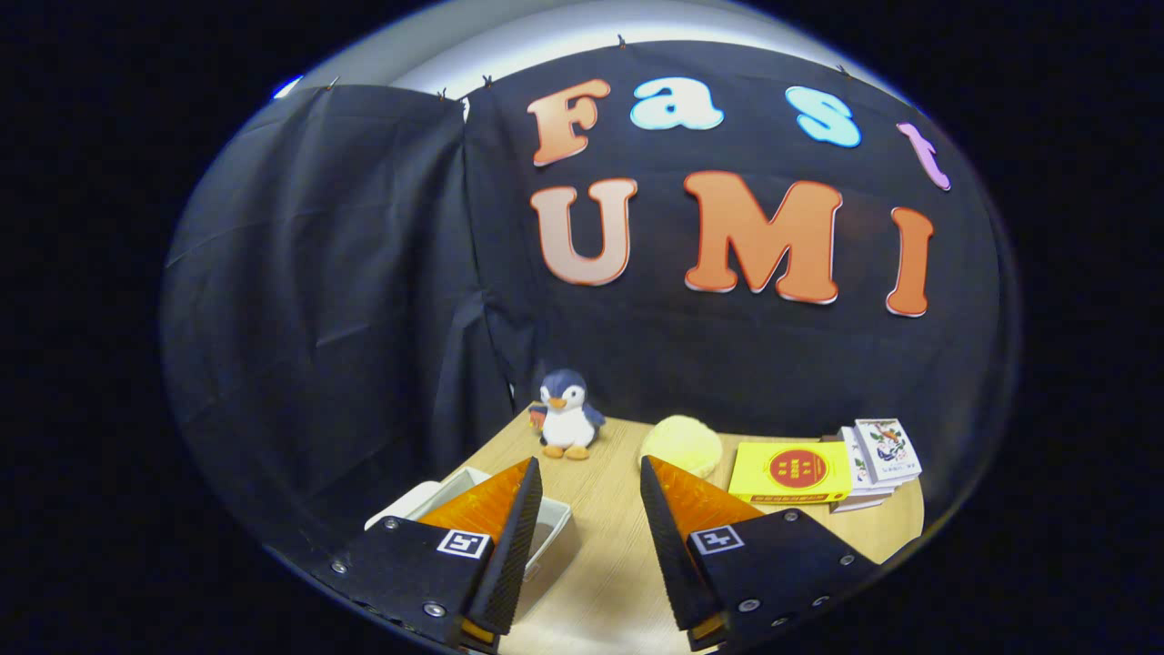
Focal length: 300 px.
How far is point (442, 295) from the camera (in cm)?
93.8
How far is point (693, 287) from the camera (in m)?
0.667
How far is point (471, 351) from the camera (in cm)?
102.5
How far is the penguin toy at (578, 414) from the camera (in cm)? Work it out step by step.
Real size ≈ 13.4 cm
Edges: (545, 413), (604, 416)
Apparent size = sqrt((604 - 545)^2 + (416 - 413)^2) = 59 px
Distance from the camera = focal length * real size / apparent size = 300 * 13.4 / 59 = 68.1 cm
